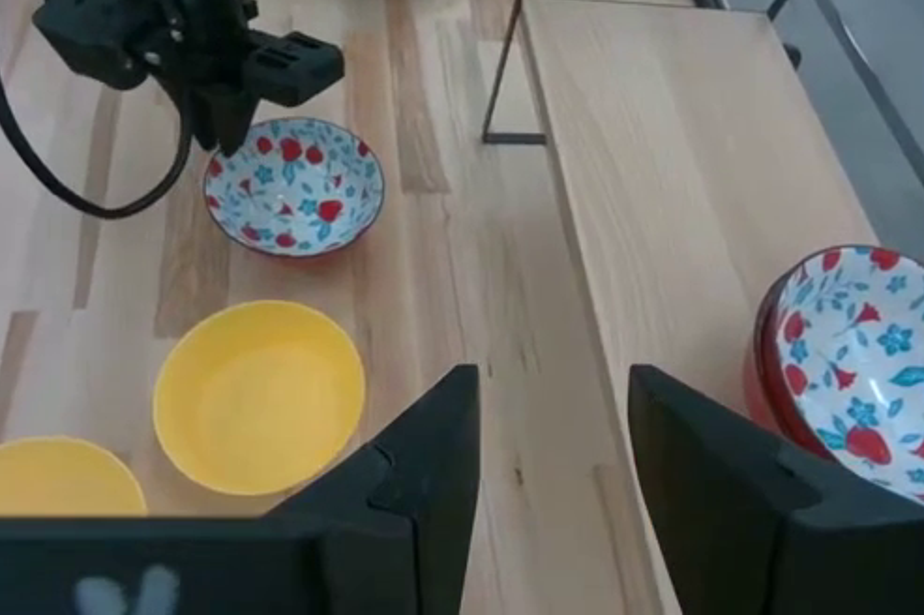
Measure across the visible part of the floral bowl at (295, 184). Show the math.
Actual size ≈ 12.1 cm
Opposite edges: (203, 186), (383, 186)
Apparent size = 383 − 203 = 180 px
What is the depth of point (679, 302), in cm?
32.2
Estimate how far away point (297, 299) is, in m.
0.439
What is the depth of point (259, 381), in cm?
40.2
